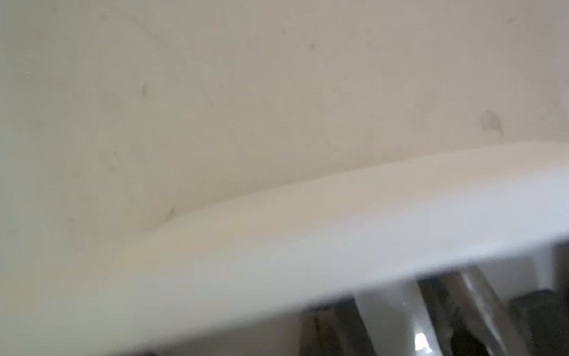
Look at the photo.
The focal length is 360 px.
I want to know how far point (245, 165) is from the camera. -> approx. 8.7 cm
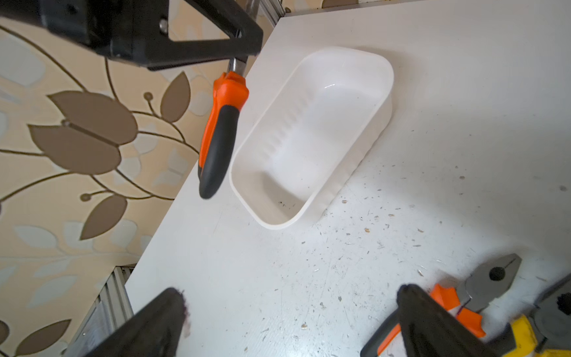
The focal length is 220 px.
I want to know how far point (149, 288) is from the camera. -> approx. 45.0 cm
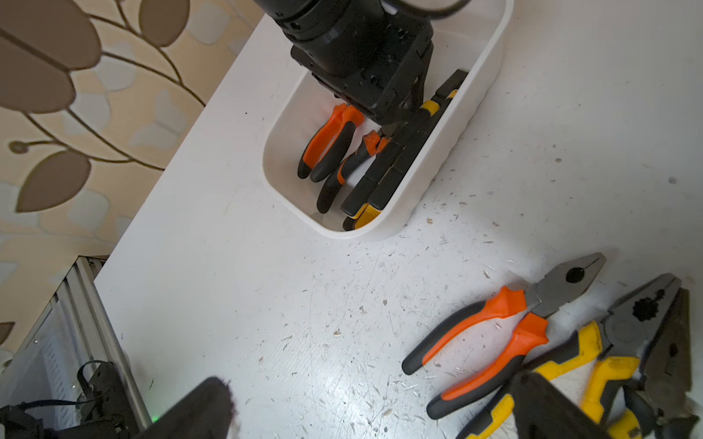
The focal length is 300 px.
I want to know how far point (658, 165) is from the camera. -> approx. 19.9 cm
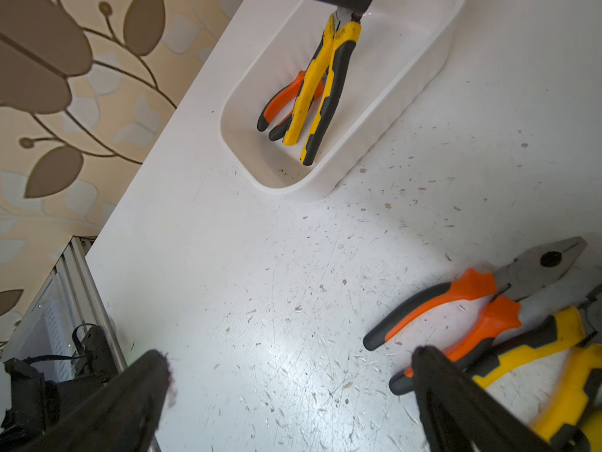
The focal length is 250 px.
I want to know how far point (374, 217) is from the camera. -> approx. 25.0 cm
